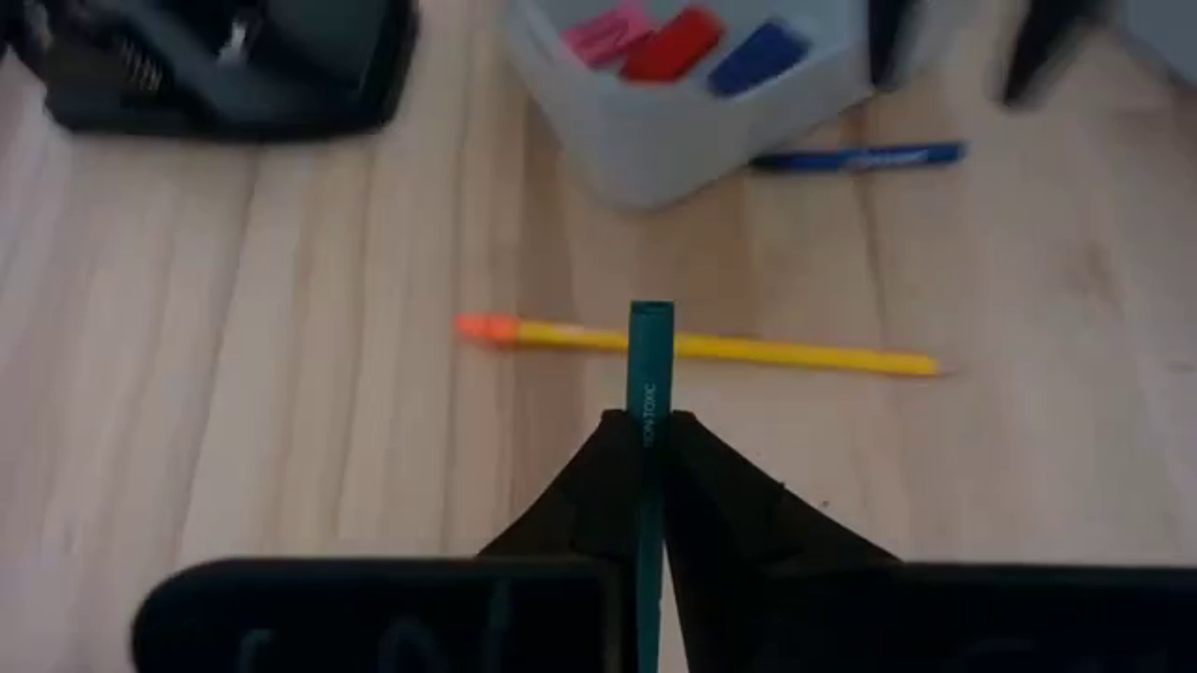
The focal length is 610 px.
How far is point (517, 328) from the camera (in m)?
0.223
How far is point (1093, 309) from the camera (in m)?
0.227
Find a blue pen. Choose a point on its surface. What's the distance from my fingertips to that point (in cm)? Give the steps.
Where the fingertips would meet: pixel (659, 447), depth ≈ 11.0 cm
Blue pen: pixel (857, 157), depth ≈ 24.6 cm
Forward = object depth - fingertip depth = 24.6 - 11.0 = 13.6 cm
Right of the fingertips ≈ 9.4 cm
Down from the fingertips ≈ -9.4 cm
Straight-line distance = sqrt(forward^2 + right^2 + down^2) = sqrt(13.6^2 + 9.4^2 + (-9.4)^2) = 19.0 cm
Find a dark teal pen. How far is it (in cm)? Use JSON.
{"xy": [648, 382], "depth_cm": 10.0}
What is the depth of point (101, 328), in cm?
23.2
